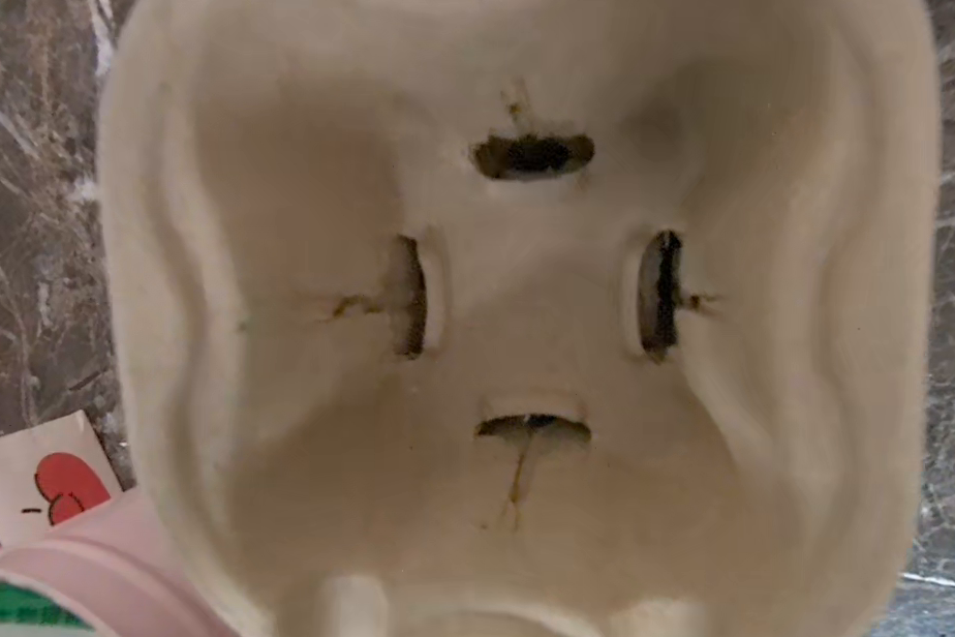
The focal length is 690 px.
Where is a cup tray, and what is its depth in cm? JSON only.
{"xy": [515, 206], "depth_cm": 12.5}
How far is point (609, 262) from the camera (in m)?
0.13
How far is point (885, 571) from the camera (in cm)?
8.5
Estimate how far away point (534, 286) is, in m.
0.13
